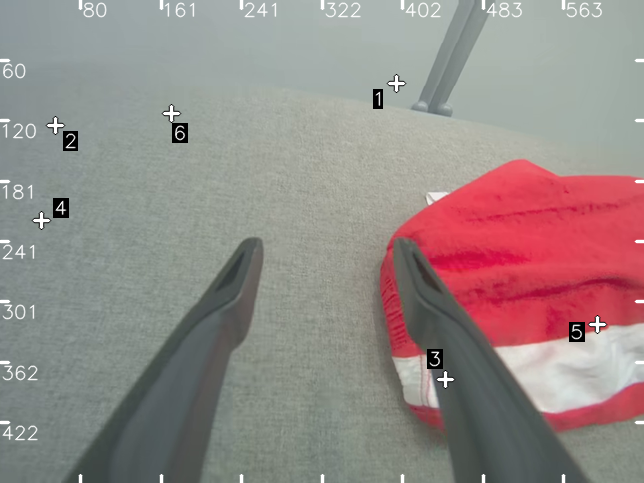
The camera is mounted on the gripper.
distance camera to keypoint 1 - 28 inches
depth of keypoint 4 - 7 inches
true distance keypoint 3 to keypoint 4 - 9 inches
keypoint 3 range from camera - 3 inches
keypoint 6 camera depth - 11 inches
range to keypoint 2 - 9 inches
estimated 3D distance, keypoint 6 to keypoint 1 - 23 inches
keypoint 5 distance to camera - 6 inches
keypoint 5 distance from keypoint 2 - 14 inches
